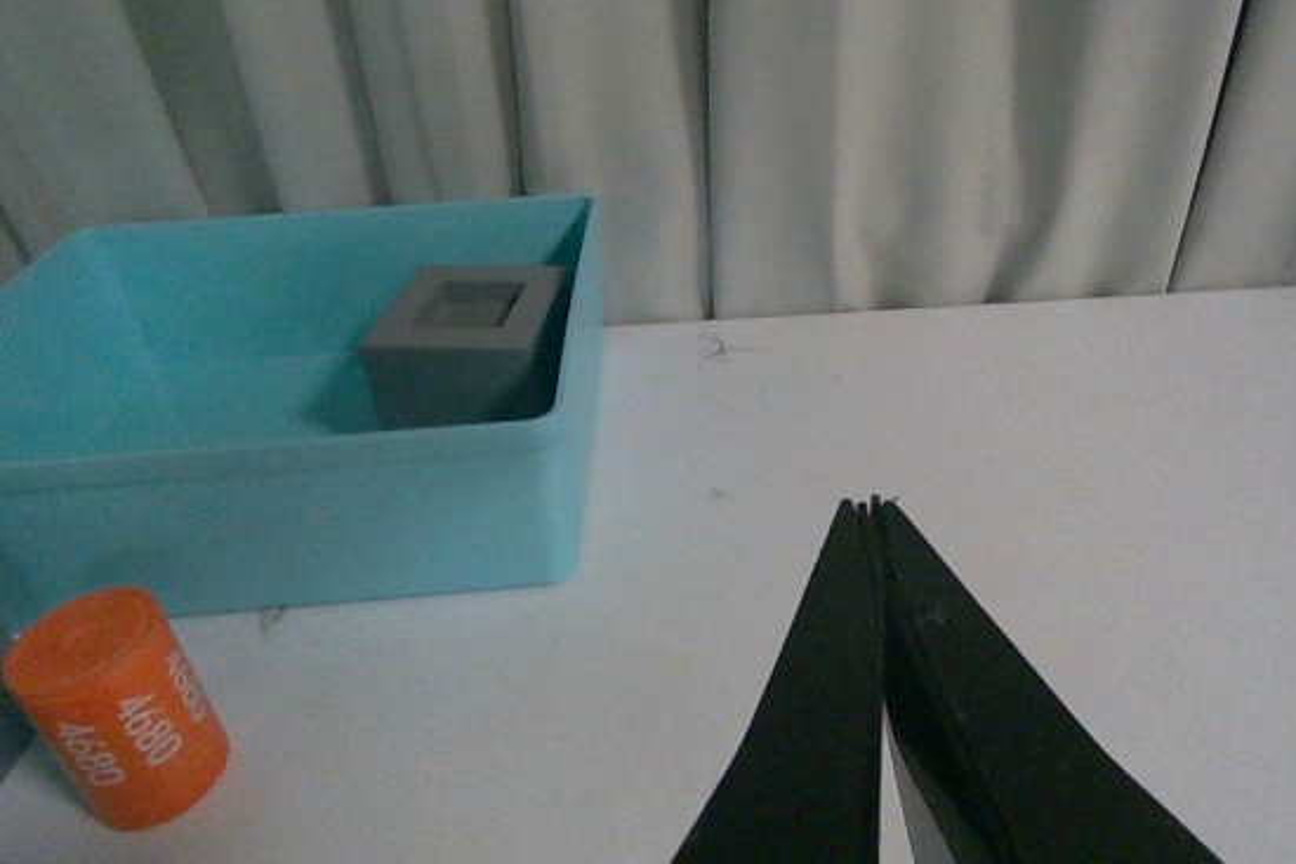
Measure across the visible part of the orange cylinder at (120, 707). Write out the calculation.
Actual span ≈ 9.2 cm
Edge pixels: (60, 606), (183, 812)
Span in pixels = √((183 - 60)² + (812 - 606)²) = 240 px
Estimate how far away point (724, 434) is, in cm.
54.9
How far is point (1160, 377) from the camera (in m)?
0.588
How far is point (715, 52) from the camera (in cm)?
54.0
